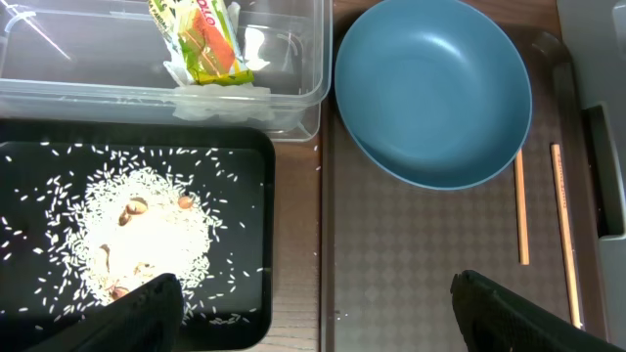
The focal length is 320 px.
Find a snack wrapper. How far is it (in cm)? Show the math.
Position in the image: (194, 24)
Endpoints: (171, 52), (231, 28)
Apparent span = √((231 − 171)² + (52 − 28)²) = 65 px
Actual span ≈ 5.5 cm
Depth = focal length × actual span / apparent span = 320 × 5.5 / 65 = 27.1 cm
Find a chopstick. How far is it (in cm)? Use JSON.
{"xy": [555, 148], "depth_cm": 35.8}
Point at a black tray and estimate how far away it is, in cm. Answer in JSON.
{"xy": [35, 165], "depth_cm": 29.2}
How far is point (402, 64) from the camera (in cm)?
35.6
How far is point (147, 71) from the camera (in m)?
0.321
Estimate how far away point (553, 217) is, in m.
0.348
